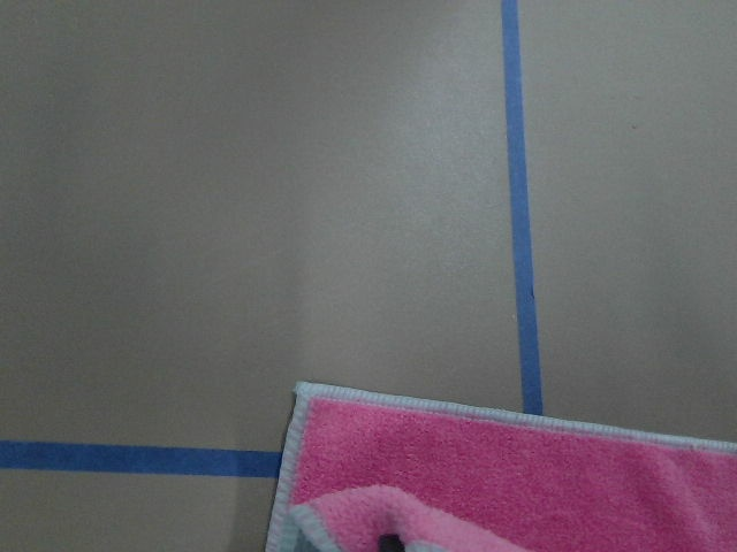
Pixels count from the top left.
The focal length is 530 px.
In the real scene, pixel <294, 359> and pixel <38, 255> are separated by 115 millimetres, point to point.
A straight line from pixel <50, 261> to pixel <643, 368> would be 280 millimetres long.
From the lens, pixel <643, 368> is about 269 millimetres away.
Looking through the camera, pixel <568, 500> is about 239 millimetres away.
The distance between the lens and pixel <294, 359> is 233 millimetres.
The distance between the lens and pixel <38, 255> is 222 millimetres.
